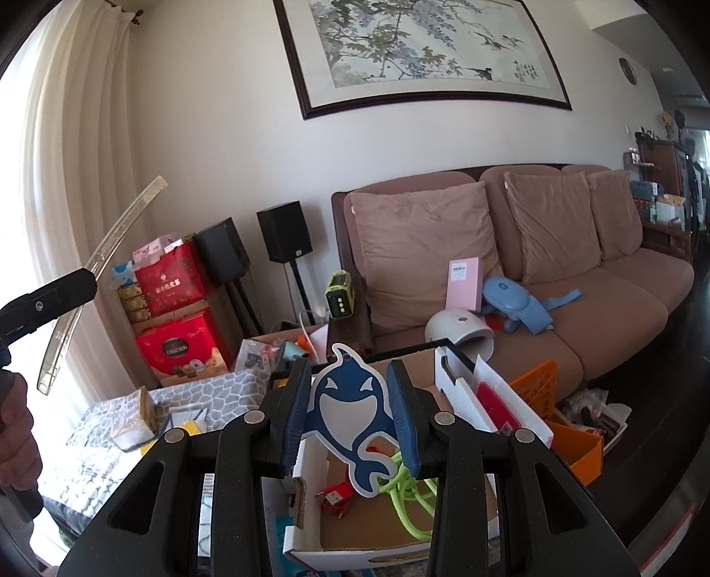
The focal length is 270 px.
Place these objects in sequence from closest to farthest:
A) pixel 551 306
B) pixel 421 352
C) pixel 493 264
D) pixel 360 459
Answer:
pixel 360 459 < pixel 421 352 < pixel 551 306 < pixel 493 264

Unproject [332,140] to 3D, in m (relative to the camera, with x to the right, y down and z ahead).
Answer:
(-0.068, -0.699, 1.098)

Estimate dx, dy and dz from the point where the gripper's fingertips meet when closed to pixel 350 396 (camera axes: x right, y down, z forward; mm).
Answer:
(0, 7, -16)

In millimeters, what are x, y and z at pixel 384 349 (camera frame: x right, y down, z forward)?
(115, 168, 832)

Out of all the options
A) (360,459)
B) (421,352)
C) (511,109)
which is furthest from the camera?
(511,109)

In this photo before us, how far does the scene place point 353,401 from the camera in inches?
4.42

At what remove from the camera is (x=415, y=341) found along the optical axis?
0.83 m

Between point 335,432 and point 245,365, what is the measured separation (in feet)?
2.72

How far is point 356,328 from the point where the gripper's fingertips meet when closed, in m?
0.53

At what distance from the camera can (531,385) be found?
20.18 inches

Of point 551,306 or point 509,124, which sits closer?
point 551,306

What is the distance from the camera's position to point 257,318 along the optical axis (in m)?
1.13

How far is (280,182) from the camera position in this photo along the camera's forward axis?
1145mm

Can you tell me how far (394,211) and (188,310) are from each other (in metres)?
0.83

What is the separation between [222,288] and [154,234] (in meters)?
0.51

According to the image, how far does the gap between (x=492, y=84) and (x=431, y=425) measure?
5.515 feet

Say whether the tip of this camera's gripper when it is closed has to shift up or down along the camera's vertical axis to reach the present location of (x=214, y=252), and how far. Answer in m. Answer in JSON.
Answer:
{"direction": "up", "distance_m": 0.197}

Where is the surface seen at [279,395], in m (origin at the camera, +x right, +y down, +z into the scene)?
(-0.025, 0.037, 0.095)

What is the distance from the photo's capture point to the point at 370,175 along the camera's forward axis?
115.9 centimetres

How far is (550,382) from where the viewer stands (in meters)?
0.52

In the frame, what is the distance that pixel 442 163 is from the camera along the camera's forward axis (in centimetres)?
114.6

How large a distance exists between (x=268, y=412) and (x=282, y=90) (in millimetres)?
1376

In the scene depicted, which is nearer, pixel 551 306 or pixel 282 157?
pixel 551 306

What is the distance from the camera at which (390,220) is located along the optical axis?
951 mm

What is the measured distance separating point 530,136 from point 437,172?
72.5 centimetres

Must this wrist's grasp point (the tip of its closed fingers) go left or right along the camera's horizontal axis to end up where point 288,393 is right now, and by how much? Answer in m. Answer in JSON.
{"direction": "left", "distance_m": 0.023}

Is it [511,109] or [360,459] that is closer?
[360,459]
